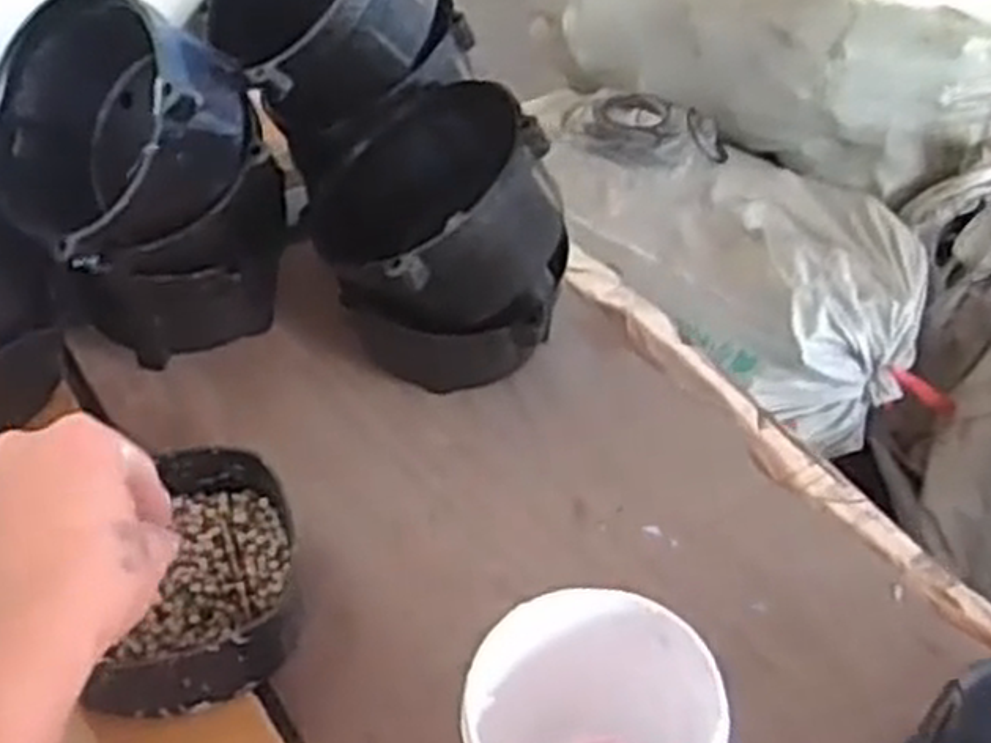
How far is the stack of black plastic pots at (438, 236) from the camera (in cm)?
65.6
